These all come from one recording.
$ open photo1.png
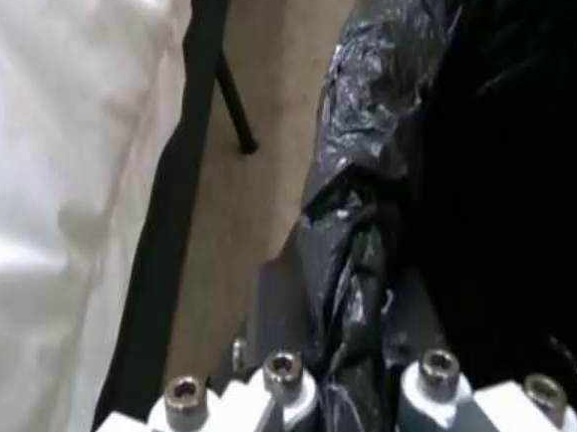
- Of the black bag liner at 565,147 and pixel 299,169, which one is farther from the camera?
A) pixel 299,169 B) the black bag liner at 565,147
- A
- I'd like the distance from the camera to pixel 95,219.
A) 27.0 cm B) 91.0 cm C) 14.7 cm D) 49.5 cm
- A
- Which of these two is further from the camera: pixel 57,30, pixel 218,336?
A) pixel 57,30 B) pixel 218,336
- B
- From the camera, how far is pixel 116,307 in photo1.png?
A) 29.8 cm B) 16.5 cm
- A
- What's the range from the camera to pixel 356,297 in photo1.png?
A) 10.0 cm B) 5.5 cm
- A
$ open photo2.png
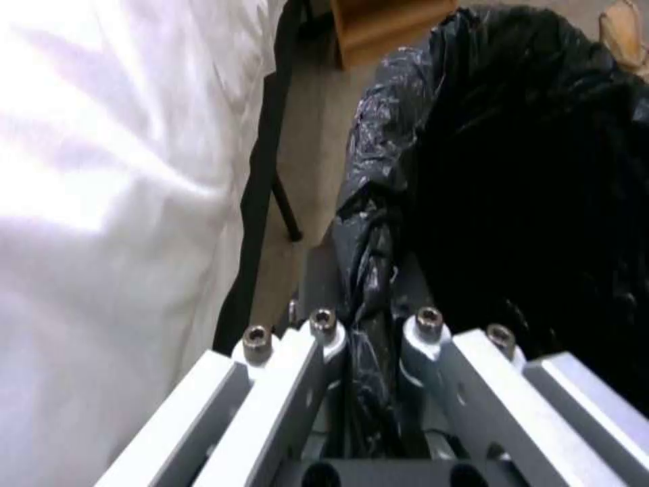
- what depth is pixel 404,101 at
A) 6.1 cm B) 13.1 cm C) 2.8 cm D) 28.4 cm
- B
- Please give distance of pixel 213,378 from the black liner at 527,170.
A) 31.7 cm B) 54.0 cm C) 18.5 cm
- C
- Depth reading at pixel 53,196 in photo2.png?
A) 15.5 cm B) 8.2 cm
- A
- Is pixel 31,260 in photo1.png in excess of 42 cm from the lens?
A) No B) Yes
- A
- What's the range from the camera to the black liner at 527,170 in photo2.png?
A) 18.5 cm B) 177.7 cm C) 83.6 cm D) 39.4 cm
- A
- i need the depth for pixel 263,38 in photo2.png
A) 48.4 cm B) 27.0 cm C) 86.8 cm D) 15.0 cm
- A
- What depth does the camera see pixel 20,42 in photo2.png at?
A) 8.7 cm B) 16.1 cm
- B
